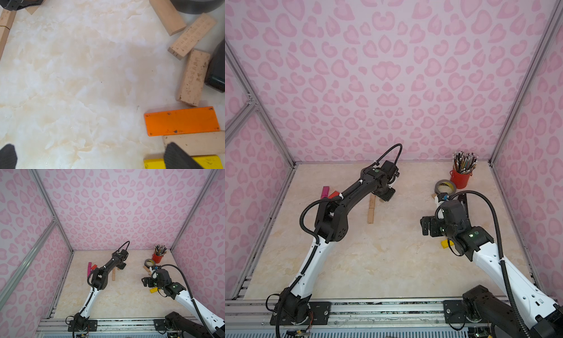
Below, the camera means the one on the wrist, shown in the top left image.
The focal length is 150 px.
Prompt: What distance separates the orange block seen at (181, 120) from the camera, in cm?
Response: 23 cm

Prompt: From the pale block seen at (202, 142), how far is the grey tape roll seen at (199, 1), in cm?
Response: 19 cm

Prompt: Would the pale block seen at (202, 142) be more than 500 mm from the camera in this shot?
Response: No

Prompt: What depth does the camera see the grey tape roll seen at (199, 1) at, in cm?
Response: 25 cm

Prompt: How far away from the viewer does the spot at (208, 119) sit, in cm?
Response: 23 cm

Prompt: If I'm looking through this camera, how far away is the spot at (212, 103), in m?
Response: 0.25 m

